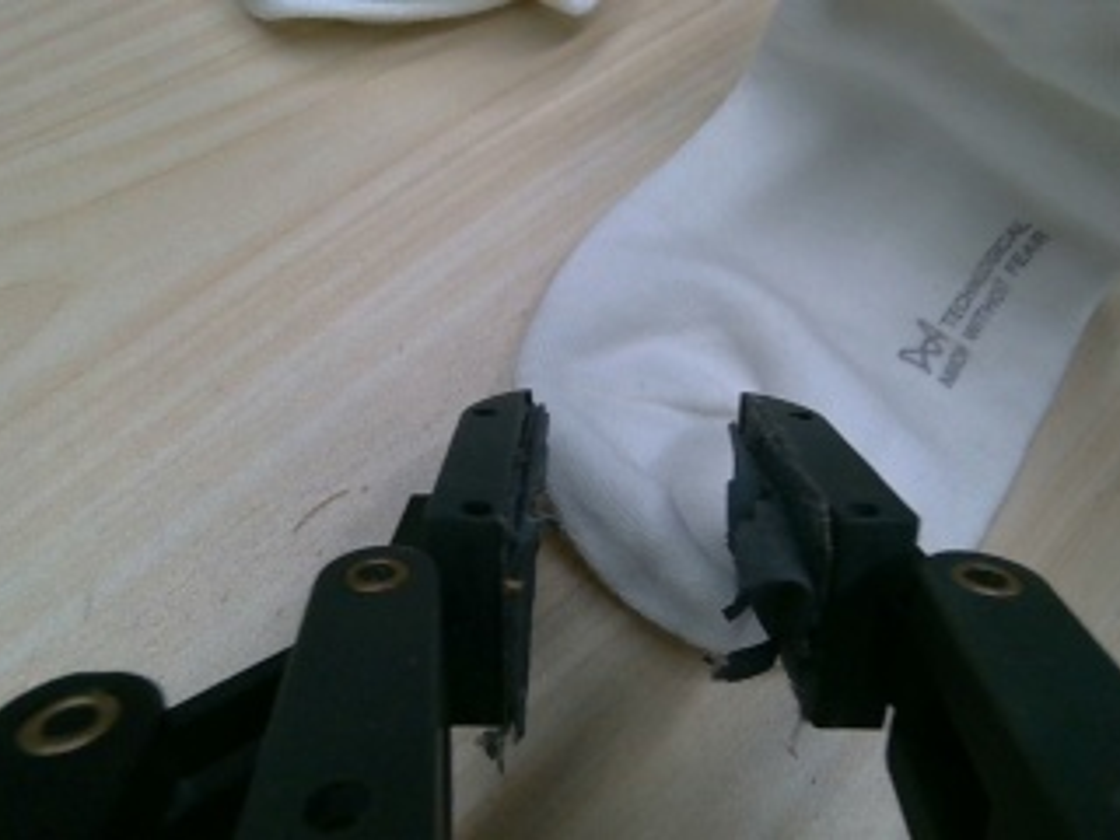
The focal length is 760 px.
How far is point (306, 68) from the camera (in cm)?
15.3
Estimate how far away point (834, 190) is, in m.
0.14
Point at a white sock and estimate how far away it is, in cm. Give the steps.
Location: (855, 264)
Edges: (743, 85), (1055, 387)
Size in the image = sqrt((1055 - 743)^2 + (387 - 85)^2) = 434 px
Real size ≈ 7.9 cm
Distance = focal length * real size / size in the image = 760 * 7.9 / 434 = 13.8 cm
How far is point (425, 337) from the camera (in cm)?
12.7
